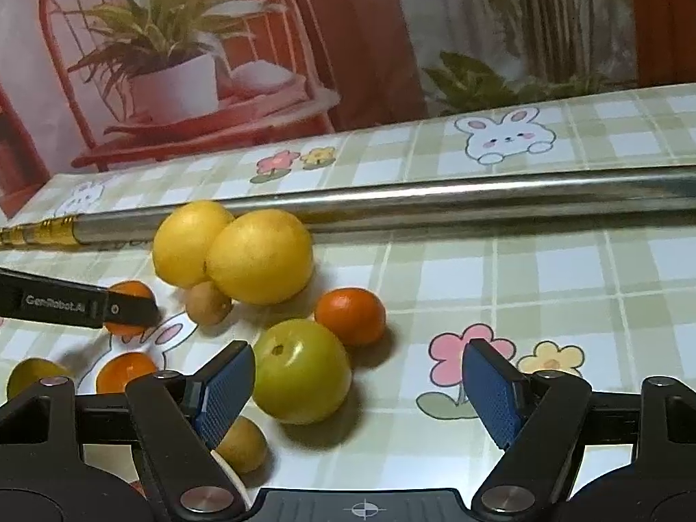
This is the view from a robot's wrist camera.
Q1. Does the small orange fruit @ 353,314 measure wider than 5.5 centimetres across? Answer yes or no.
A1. no

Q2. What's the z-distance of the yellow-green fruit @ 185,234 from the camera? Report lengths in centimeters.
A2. 30.7

